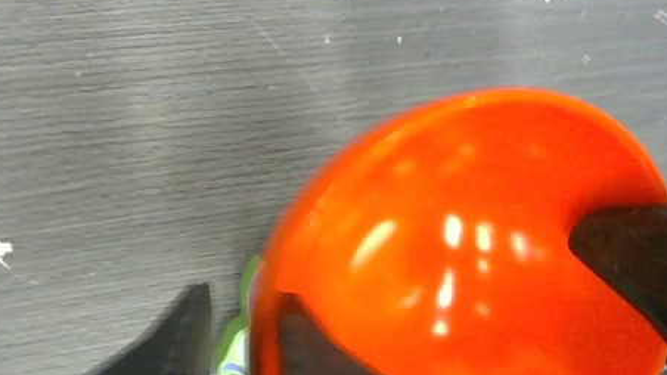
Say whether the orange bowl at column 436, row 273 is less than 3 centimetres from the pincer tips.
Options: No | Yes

No

